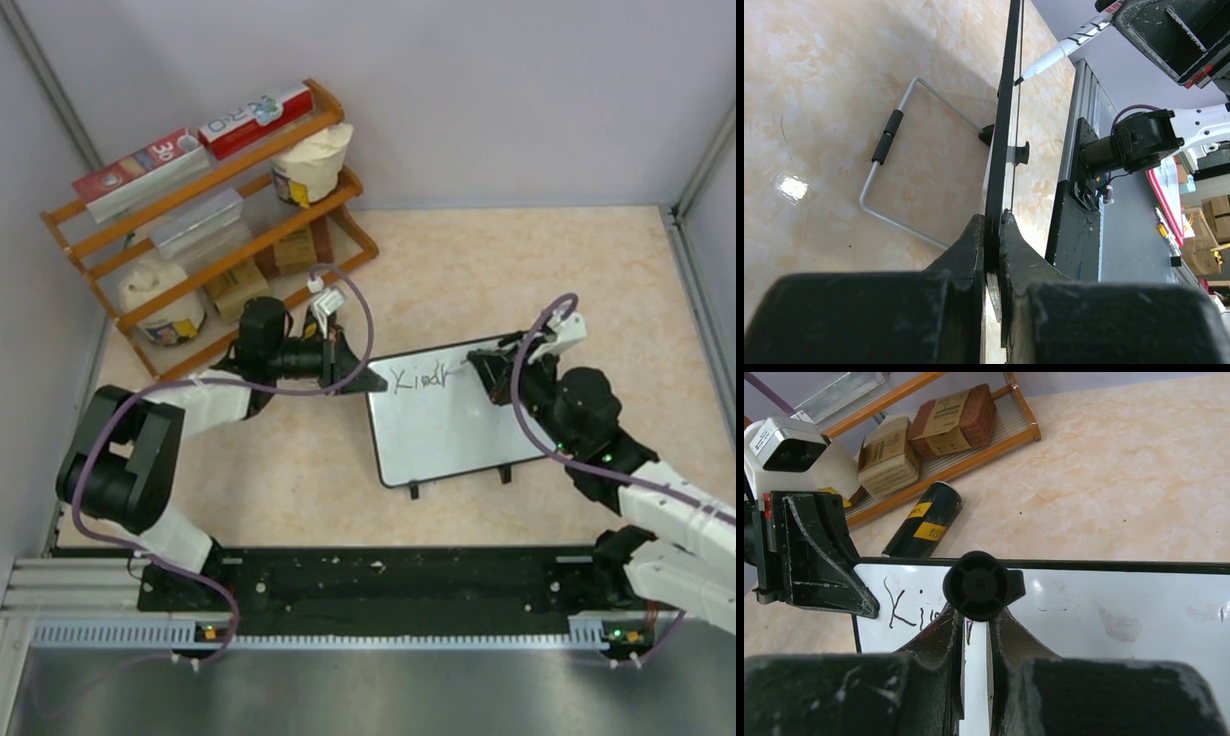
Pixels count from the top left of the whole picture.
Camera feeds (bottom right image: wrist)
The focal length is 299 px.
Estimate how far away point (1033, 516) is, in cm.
41.6
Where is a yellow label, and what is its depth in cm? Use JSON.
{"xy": [929, 532], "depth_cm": 43.0}
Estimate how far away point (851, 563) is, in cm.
26.3
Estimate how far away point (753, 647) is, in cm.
51.4
